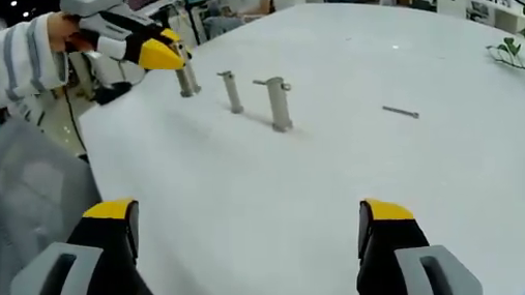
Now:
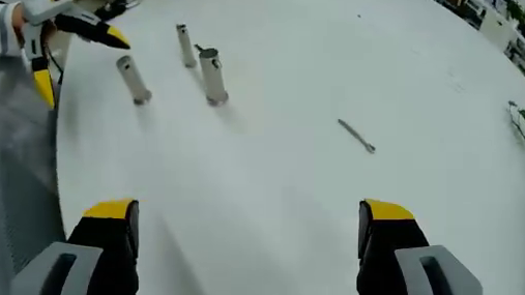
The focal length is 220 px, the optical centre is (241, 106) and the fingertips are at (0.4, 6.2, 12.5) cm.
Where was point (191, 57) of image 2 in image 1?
[236, 102]
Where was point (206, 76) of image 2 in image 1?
[273, 103]
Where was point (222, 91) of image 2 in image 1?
[286, 118]
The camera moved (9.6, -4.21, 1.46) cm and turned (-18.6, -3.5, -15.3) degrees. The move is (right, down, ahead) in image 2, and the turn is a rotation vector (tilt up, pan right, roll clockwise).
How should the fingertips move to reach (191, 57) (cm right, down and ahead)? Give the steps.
Match in image 1: (236, 102)
Lens distortion: small
With the camera's turn undone = (236, 102) rotated by (18.6, 3.5, 15.3) degrees = (261, 29)
Shift in x = 261 - 191 = 70 px
Pixels from centre = 261 - 241 = 20 px
Depth = (focal length × move right - pixels from centre × move ahead) / shift = (220 × 9.6 - 20 × 1.46) / 70 = (2112 - 29.2) / 70 = 2082.8 / 70 = 29.8 cm
Right of the camera ≈ -7.1 cm
Down from the camera ≈ -6.9 cm
From the fingertips = (right, down, depth) - fingertips = (-7.1, -6.9, 29.8) - (0.4, 6.2, 12.5) = (-7.5, -13.1, 17.3) cm
Would closing now pinch that exact spot? no
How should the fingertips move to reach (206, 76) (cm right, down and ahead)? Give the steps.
Match in image 1: (273, 103)
Lens distortion: small
With the camera's turn undone = (273, 103) rotated by (18.6, 3.5, 15.3) degrees = (298, 40)
Shift in x = 298 - 206 = 92 px
Pixels from centre = 298 - 241 = 57 px
Depth = (focal length × move right - pixels from centre × move ahead) / shift = (220 × 9.6 - 57 × 1.46) / 92 = (2112 - 83.22) / 92 = 2028.78 / 92 = 22.1 cm
Right of the camera = (x - centre x) × depth / focal length = (206 - 241) × 22.1 / 220 = -3.5 cm
Down from the camera = (y - centre y) × depth / focal length = (76 - 106) × 22.1 / 220 = -3.0 cm
From the fingertips = (right, down, depth) - fingertips = (-3.5, -3.0, 22.1) - (0.4, 6.2, 12.5) = (-3.9, -9.2, 9.6) cm
Would closing now pinch that exact spot? no
